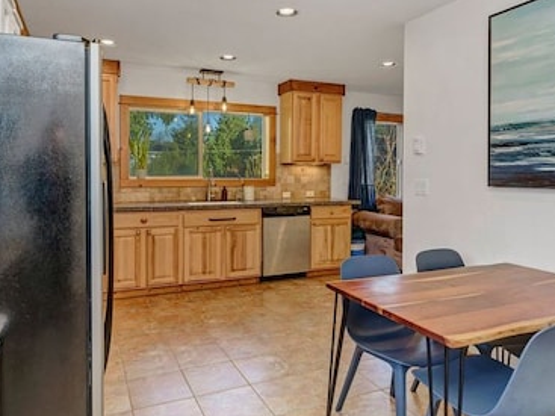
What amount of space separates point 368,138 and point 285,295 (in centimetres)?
255

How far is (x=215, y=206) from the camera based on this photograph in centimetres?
438

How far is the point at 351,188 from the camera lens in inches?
225

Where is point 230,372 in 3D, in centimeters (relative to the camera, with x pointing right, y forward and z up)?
(-30, 264, -100)

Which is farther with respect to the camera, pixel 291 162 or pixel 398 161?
pixel 398 161

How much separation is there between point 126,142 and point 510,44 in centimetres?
361

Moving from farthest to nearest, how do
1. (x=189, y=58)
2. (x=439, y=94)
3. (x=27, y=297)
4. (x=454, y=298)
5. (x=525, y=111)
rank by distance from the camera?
1. (x=189, y=58)
2. (x=439, y=94)
3. (x=525, y=111)
4. (x=454, y=298)
5. (x=27, y=297)

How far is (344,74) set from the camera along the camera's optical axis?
191 inches

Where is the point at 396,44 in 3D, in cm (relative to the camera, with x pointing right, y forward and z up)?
(106, 370, 148)

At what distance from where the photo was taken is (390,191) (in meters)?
6.42

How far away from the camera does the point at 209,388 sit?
8.08 ft

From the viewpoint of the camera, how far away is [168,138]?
4.75m

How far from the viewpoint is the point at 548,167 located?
2278 millimetres

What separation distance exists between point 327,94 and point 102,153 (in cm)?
412

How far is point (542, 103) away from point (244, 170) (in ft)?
11.4

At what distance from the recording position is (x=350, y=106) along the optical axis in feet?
18.6

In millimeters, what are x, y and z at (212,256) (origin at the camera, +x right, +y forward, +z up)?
(-696, 4367, -490)

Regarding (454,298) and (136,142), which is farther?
(136,142)

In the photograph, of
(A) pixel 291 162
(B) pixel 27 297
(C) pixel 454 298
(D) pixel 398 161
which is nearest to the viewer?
(B) pixel 27 297

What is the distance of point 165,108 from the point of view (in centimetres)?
463

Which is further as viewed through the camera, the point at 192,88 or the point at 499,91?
the point at 192,88

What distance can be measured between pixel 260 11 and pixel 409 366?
7.93 feet

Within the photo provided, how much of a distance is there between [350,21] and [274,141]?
2332mm
